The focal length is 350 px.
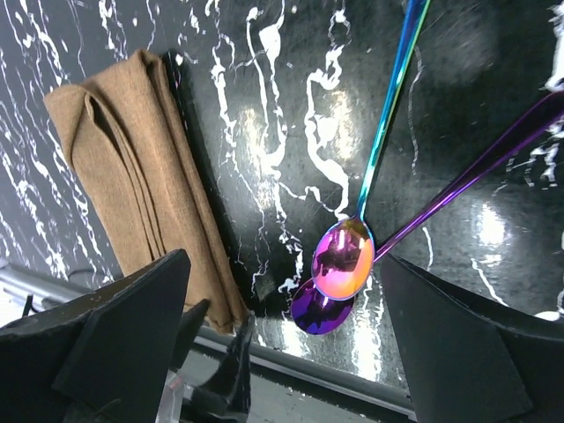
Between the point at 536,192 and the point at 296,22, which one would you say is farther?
the point at 296,22

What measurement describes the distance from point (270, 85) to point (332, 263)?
12.0cm

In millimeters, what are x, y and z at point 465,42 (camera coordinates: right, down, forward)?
(84, -81, 159)

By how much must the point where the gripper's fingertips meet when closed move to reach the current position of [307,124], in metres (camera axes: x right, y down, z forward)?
(0.015, -0.076, 0.068)

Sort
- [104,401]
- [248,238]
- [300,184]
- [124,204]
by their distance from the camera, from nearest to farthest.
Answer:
[104,401], [300,184], [248,238], [124,204]

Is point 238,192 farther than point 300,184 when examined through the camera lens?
Yes

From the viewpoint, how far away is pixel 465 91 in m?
0.17

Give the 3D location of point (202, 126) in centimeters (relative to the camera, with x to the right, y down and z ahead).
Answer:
(-6.3, -6.8, 26.2)

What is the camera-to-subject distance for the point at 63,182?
411 mm

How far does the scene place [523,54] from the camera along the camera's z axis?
0.15m

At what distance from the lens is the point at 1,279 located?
2.300 ft

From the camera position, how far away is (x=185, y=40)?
0.787 feet

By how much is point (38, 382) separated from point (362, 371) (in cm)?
25.7

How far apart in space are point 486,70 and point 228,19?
0.502 feet

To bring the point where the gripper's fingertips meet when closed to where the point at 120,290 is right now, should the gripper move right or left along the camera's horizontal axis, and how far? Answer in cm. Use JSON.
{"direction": "left", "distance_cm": 4.6}

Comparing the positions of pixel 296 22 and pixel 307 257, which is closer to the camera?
pixel 296 22

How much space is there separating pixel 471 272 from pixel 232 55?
0.20 meters

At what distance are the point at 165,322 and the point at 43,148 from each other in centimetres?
39.0

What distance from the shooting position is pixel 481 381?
0.235ft

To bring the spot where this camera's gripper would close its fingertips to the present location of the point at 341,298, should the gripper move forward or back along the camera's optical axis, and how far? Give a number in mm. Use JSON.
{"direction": "forward", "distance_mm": 78}

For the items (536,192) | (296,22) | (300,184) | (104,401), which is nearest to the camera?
(104,401)

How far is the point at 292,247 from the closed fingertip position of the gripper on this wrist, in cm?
11.4

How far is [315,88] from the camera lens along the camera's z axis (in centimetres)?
20.5

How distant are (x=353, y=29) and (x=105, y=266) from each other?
40.4cm

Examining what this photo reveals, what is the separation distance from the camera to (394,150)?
19.5cm

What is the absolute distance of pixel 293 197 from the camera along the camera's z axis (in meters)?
0.24

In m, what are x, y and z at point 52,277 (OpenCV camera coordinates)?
(-0.374, 0.099, 0.548)
